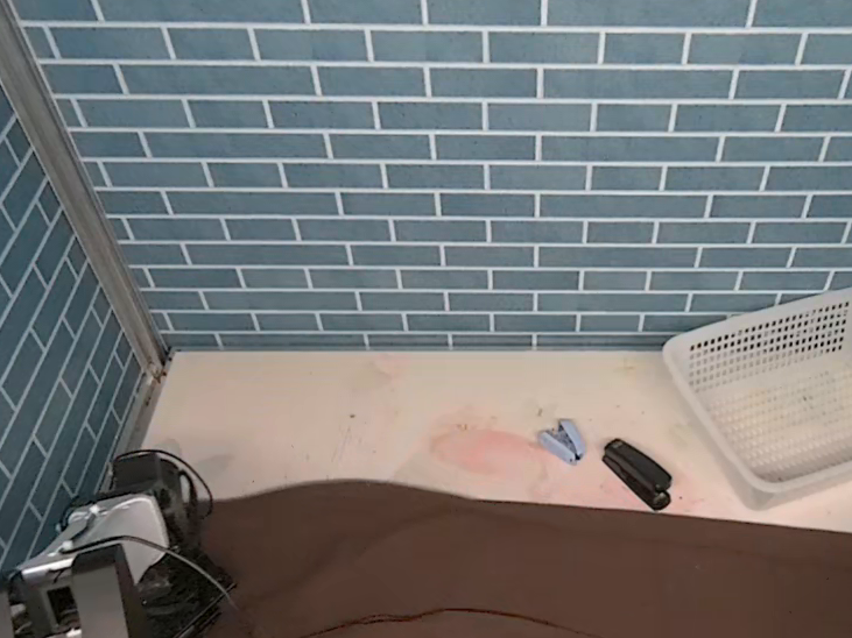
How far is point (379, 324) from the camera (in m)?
1.241
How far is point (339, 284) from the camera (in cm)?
119.2
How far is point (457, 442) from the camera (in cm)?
113.3
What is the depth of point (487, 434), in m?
1.141
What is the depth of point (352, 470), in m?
1.115
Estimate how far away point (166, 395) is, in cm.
118.8
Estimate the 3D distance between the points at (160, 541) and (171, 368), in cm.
59.4
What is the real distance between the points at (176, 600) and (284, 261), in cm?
52.5
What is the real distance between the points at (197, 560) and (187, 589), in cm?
7.3
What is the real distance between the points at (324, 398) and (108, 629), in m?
0.678
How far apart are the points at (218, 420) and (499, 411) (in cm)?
37.9
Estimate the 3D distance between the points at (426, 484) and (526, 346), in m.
0.287
